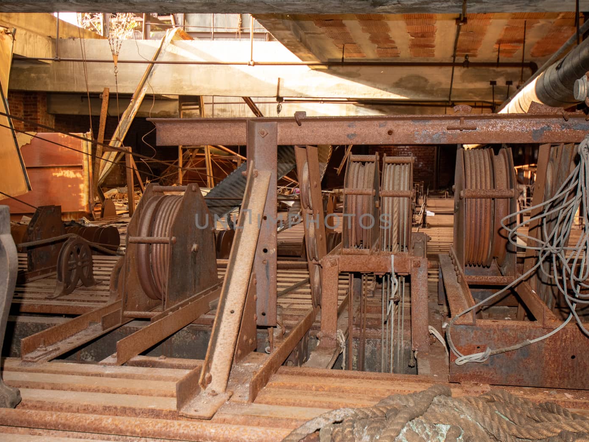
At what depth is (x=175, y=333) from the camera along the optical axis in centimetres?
550

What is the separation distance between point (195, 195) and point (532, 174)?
48.2 ft

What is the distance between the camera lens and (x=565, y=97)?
21.9 ft

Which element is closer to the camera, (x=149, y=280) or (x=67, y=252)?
(x=149, y=280)

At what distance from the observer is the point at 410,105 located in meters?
14.7

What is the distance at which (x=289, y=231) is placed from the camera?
11524mm

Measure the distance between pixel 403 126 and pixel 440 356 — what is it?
168 cm

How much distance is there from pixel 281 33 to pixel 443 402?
8732 millimetres

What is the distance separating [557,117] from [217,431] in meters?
3.05

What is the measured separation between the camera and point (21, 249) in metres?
7.87

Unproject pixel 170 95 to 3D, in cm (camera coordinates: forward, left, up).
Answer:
(1539, 345, 350)

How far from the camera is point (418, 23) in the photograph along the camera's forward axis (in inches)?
369

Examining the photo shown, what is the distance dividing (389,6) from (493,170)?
254 cm

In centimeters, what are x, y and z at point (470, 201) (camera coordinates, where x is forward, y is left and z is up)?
(454, -145, 16)

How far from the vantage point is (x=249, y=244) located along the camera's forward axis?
11.2 feet

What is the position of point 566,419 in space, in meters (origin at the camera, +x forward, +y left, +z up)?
(2.55, -1.26, -0.91)

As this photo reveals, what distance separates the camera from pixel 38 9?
253 inches

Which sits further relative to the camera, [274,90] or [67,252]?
[274,90]

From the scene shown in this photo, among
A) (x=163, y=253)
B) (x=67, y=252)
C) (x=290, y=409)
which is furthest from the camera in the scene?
(x=67, y=252)

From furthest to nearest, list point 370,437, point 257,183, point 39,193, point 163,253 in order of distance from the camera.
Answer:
point 39,193, point 163,253, point 257,183, point 370,437

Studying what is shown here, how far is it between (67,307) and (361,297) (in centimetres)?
291

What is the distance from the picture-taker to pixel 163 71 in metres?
14.2
